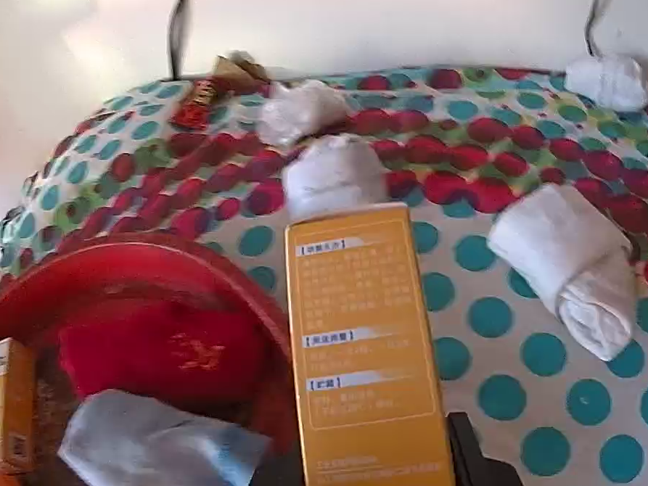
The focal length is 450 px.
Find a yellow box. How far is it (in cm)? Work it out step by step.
Pixel: (374, 431)
Edges: (299, 413), (439, 393)
Apparent size = √((439 - 299)² + (413 - 393)²) = 141 px
True size ≈ 3.0 cm
Depth = focal length · true size / apparent size = 450 · 3.0 / 141 = 9.6 cm
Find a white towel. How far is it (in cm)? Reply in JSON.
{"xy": [563, 245], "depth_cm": 19.3}
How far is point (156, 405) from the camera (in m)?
0.178
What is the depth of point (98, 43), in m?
0.319
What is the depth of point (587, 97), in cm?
31.4
